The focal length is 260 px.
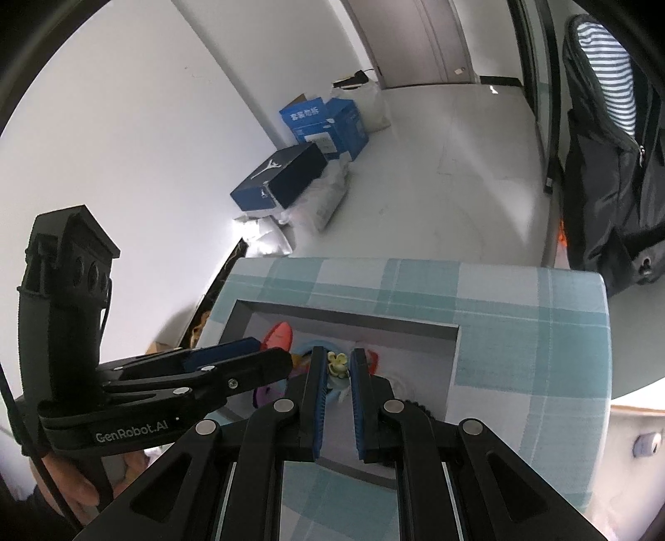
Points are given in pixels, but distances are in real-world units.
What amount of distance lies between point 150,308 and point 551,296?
3.579ft

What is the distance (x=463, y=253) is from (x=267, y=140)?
1011 millimetres

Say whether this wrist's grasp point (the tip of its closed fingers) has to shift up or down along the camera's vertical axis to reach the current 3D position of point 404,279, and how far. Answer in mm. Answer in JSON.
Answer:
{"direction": "up", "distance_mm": 45}

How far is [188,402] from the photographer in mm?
78

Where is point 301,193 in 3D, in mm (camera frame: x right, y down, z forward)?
(-148, -373, 950)

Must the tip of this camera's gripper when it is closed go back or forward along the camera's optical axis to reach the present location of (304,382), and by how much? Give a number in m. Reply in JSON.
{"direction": "back", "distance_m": 0.036}

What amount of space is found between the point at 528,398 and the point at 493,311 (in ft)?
0.26

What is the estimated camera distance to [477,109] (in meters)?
1.11

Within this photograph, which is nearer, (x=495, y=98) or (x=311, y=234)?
(x=311, y=234)

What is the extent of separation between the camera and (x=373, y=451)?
0.210 ft

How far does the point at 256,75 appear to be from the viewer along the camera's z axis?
0.89 meters

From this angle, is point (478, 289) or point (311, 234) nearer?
point (478, 289)

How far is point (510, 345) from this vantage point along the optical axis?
163 millimetres

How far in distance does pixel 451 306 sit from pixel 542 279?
90 mm

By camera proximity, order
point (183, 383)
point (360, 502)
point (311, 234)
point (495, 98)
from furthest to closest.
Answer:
1. point (495, 98)
2. point (311, 234)
3. point (360, 502)
4. point (183, 383)

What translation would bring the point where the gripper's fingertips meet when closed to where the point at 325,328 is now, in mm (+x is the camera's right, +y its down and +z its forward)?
(-13, -4, 79)

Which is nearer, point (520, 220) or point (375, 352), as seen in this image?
point (375, 352)

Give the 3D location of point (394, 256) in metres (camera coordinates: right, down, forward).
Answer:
(0.173, -0.100, 0.800)

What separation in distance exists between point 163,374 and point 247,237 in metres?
0.94

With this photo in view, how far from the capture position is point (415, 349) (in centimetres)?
18.7

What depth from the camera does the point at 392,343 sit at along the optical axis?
190 millimetres

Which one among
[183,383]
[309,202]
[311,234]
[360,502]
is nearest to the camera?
[183,383]

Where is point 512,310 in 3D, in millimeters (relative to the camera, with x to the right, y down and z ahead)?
(141, 18, 175)

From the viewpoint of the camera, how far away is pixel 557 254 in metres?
0.49

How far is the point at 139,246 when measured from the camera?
2.325 feet

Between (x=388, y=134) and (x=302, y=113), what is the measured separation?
0.51m

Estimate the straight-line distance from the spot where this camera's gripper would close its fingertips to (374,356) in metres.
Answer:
0.08
